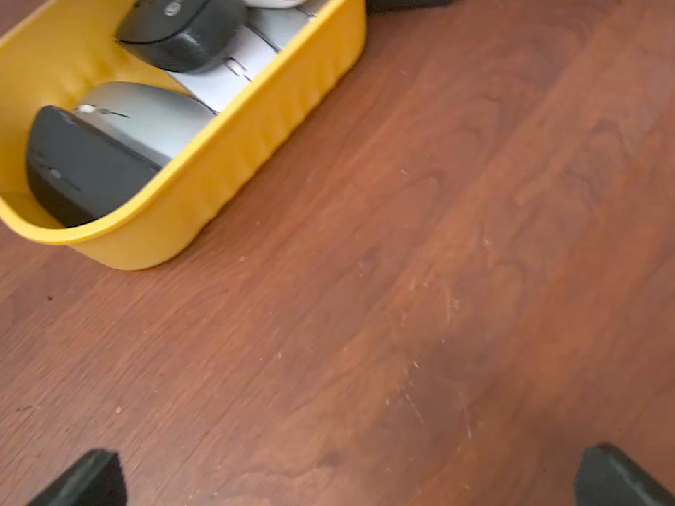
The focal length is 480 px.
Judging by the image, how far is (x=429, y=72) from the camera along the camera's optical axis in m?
0.294

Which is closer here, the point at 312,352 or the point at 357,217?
the point at 312,352

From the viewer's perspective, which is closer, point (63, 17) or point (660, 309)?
point (660, 309)

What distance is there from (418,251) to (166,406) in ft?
0.475

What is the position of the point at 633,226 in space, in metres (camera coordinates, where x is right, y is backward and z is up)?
(0.152, -0.238, 0.013)

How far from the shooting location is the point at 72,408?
251 mm

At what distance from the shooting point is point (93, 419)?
0.811 ft

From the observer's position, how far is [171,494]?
0.746ft

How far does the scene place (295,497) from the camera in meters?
0.219

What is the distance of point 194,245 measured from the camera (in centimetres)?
27.4

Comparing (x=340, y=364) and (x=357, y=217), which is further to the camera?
(x=357, y=217)

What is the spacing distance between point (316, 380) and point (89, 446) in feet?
0.371

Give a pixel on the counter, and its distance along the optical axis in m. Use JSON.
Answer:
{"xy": [652, 267], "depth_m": 0.229}

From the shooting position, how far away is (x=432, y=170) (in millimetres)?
268

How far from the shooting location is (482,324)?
23.3 centimetres

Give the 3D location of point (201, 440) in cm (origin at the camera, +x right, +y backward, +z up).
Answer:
(-6.4, -23.4, -8.1)

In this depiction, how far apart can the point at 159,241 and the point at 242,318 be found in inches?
2.24

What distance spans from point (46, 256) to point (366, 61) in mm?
227
